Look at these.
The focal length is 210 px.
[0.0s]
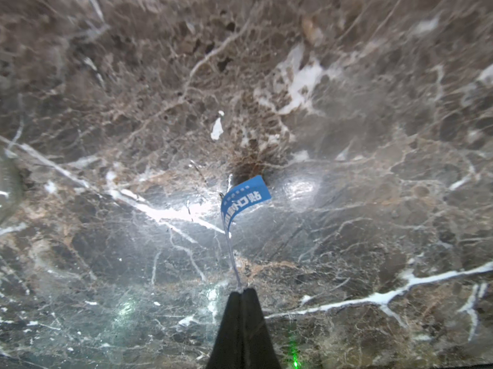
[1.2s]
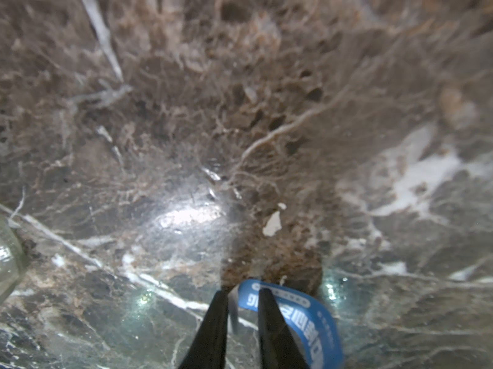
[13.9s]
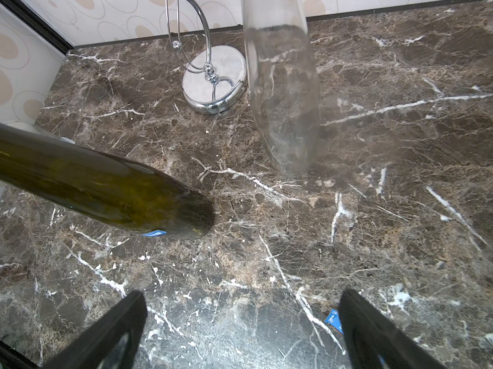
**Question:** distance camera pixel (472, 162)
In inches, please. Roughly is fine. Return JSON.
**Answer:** {"value_in": 11}

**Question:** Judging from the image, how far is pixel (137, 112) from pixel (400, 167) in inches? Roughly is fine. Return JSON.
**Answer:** {"value_in": 21}

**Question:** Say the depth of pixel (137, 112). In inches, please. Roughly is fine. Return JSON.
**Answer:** {"value_in": 19}

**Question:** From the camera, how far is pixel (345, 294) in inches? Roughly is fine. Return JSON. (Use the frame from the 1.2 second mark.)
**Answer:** {"value_in": 3}

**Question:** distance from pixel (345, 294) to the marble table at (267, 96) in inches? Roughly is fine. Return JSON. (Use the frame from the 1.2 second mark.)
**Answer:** {"value_in": 3}

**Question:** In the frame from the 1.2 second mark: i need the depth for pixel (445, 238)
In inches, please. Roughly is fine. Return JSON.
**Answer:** {"value_in": 3}

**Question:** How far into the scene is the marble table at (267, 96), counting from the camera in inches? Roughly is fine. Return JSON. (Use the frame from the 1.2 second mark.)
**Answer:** {"value_in": 2}

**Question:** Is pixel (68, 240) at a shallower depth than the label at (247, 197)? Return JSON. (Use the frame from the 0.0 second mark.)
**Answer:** {"value": false}

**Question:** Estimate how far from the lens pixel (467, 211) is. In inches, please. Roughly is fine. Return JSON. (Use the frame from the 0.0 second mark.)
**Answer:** {"value_in": 5}

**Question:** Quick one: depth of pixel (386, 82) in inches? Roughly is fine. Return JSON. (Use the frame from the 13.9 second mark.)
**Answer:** {"value_in": 13}

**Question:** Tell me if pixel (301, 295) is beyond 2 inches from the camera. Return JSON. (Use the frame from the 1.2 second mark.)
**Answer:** {"value": true}

